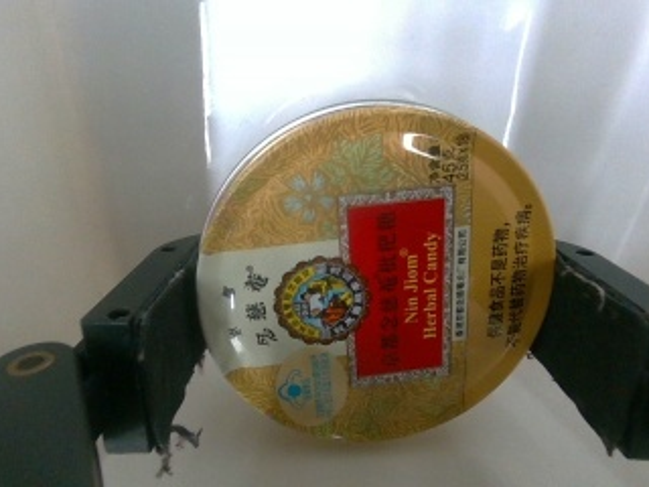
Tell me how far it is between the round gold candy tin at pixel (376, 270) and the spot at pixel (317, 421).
1.3 inches.
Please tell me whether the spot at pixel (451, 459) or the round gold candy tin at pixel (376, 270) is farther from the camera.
The spot at pixel (451, 459).
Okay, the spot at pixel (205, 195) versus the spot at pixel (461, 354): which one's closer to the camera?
The spot at pixel (461, 354).
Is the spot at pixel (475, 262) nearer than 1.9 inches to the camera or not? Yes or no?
No.
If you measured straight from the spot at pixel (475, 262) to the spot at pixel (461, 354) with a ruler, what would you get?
0.8 inches.
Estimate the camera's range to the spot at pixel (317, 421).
3.5 inches.
